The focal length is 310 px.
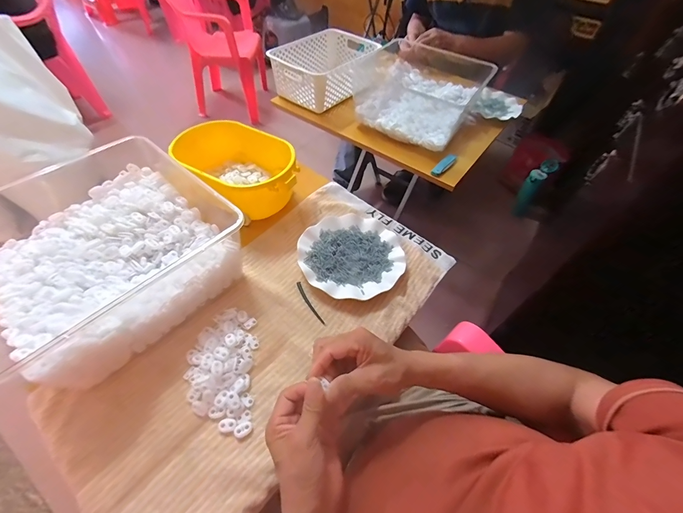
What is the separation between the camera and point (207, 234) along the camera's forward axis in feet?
1.603

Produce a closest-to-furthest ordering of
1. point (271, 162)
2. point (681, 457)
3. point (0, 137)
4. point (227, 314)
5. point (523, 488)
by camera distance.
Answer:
1. point (681, 457)
2. point (523, 488)
3. point (227, 314)
4. point (271, 162)
5. point (0, 137)

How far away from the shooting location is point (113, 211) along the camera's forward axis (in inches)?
19.21

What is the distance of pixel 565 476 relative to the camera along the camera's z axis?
0.248 metres

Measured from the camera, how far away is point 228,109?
6.413 ft

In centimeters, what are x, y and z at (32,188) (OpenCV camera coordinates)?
(-116.8, -25.5, 116.0)

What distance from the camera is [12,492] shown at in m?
0.707

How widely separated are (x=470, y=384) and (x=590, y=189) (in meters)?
1.295

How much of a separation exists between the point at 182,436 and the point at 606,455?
43.5 centimetres

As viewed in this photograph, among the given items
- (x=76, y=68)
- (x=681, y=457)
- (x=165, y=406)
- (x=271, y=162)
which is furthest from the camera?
(x=76, y=68)

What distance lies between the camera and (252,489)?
0.354 meters

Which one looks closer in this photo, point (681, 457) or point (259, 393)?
point (681, 457)

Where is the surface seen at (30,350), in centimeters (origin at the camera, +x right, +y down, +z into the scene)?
(-33.6, 10.2, 33.2)

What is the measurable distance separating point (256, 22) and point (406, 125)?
193.0 centimetres

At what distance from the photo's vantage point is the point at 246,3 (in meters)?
1.644

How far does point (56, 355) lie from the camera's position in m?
0.325

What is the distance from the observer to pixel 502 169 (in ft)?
5.456

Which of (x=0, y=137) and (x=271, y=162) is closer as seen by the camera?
(x=271, y=162)

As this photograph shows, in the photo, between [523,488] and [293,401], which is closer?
[523,488]

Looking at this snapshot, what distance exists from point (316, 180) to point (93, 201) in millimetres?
407

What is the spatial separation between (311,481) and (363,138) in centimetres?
74.7

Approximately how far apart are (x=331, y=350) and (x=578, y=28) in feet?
5.823

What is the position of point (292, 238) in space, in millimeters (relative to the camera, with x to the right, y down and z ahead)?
(-94, -35, 591)
